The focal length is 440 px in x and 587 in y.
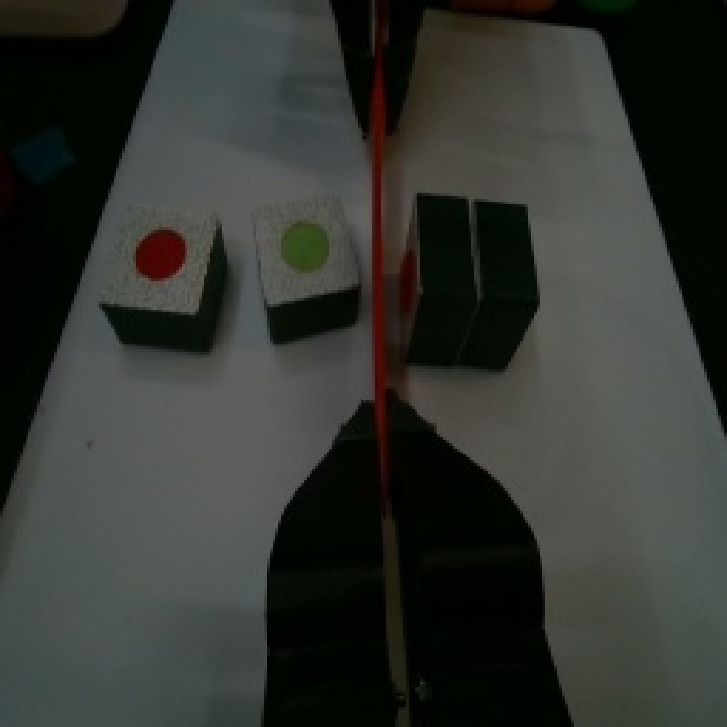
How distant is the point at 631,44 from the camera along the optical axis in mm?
286

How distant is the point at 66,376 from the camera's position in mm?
168

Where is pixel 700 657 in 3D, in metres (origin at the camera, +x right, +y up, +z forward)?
(0.112, -0.073, 0.145)

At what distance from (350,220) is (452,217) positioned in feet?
0.203

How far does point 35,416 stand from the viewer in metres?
0.161

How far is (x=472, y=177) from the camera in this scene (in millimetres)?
225

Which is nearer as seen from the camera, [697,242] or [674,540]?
[674,540]

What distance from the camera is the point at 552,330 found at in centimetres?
19.2

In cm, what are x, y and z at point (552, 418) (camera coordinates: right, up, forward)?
(7.5, -1.6, 17.5)

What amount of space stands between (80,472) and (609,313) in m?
0.221

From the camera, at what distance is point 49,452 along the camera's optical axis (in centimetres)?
15.6

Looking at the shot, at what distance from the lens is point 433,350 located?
17.1 cm

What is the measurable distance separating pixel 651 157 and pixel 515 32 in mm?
102

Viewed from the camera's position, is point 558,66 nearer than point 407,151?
No

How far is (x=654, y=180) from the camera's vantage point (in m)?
0.236

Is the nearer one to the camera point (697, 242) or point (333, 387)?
point (333, 387)

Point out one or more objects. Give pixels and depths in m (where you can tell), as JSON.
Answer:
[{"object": "flat white cutting board", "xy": [606, 319], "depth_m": 0.197}, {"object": "thin red toy knife", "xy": [379, 257]}]
